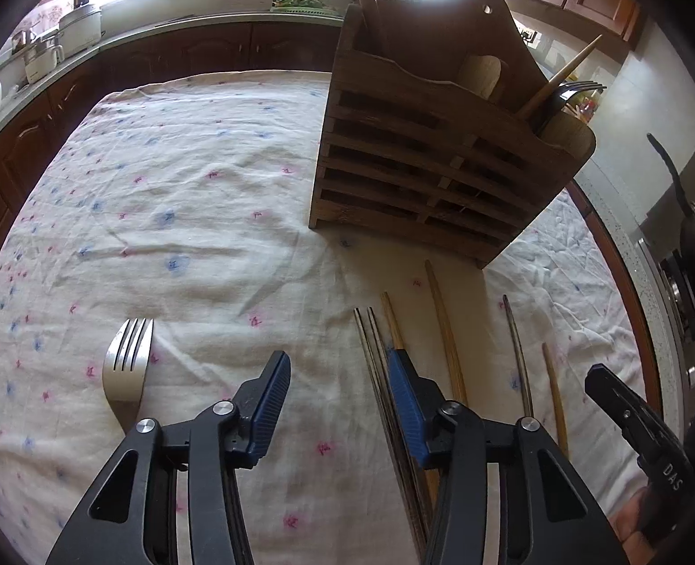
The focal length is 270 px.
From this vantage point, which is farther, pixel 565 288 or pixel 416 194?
pixel 565 288

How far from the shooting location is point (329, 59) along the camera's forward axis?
2.687 ft

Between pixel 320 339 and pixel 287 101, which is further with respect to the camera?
pixel 287 101

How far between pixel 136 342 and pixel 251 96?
29.9cm

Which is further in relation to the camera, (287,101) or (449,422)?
(287,101)

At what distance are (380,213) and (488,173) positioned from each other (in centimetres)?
7.0

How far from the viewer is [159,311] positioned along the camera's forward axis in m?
0.126

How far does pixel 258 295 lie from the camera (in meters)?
0.146

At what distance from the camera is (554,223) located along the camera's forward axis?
282mm

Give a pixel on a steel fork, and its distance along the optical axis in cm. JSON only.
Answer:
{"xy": [126, 368], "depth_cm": 9.7}

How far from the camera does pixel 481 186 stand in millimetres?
136

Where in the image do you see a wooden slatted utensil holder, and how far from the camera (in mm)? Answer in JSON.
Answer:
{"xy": [440, 171], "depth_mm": 134}

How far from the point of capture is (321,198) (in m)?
0.158

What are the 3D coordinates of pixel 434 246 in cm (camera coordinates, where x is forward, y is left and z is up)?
(19.6, -6.4, 2.6)

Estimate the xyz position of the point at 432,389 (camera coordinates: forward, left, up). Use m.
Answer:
(0.089, -0.030, -0.037)

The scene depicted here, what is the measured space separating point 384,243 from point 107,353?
18.4cm

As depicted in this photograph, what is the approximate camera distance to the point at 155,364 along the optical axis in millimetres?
112

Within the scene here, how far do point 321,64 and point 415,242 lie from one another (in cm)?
106.6

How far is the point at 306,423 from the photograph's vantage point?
11.9 cm

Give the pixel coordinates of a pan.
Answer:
[689, 243]
